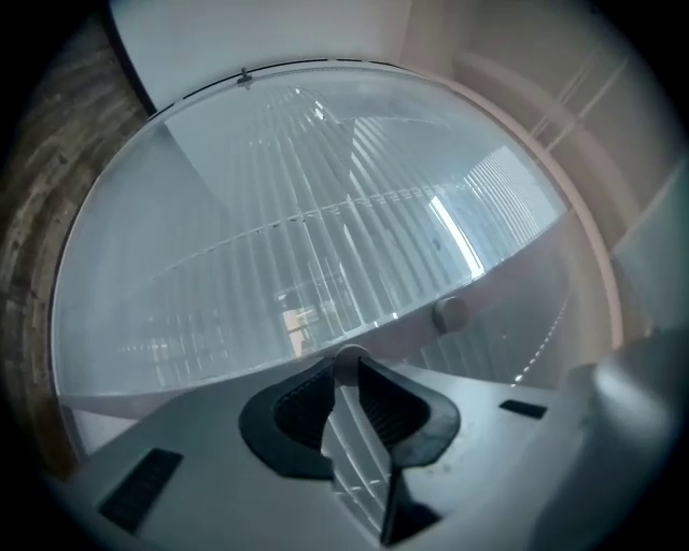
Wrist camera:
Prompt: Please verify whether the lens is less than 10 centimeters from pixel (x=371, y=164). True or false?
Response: False.

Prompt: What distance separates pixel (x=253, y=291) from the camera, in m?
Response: 0.159 meters.

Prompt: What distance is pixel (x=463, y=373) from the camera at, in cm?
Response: 14.6 centimeters.

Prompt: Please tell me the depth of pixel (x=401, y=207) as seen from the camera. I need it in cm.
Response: 21.2 centimeters.

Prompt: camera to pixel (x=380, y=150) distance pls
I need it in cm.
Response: 26.0 centimeters.

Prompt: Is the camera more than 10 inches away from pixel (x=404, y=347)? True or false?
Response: False.

